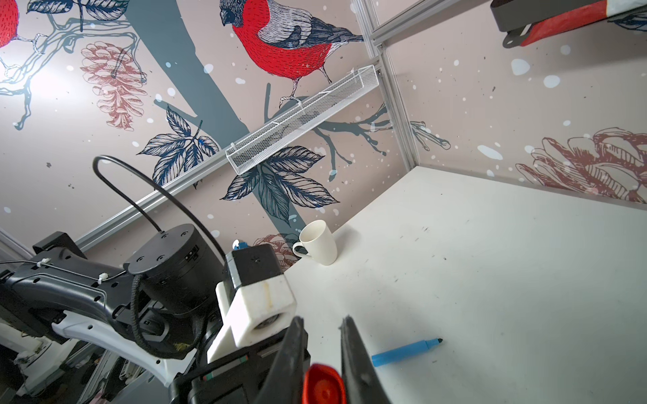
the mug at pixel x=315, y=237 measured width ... 11 centimeters
